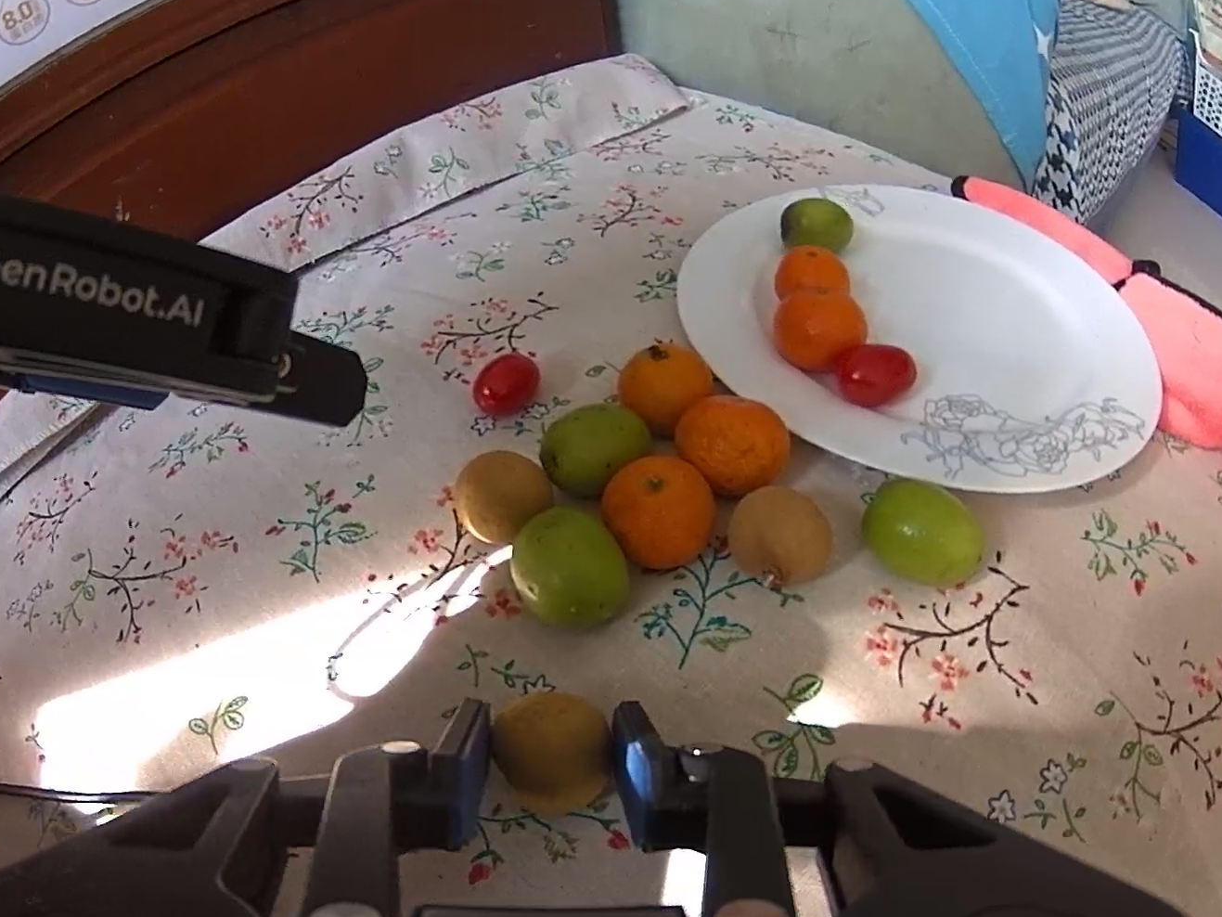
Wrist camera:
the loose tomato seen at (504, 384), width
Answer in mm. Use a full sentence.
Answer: The real-world width of the loose tomato seen at (504, 384) is close to 26 mm.
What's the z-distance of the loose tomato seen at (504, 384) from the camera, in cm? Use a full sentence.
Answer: The z-distance from the camera to the loose tomato seen at (504, 384) is 23.6 cm.
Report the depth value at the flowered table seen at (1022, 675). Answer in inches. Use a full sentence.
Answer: In this image, the depth of the flowered table seen at (1022, 675) is roughly 6.3 in.
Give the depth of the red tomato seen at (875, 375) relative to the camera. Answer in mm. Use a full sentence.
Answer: The red tomato seen at (875, 375) is at a depth of 204 mm.
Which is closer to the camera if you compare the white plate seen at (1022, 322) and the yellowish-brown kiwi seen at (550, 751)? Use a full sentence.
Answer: Of the yellowish-brown kiwi seen at (550, 751) and the white plate seen at (1022, 322), the one nearer the lens is the yellowish-brown kiwi.
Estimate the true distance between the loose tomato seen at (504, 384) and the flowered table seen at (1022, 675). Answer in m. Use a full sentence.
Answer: Measured point to point, the loose tomato seen at (504, 384) and the flowered table seen at (1022, 675) are 0.192 m apart.
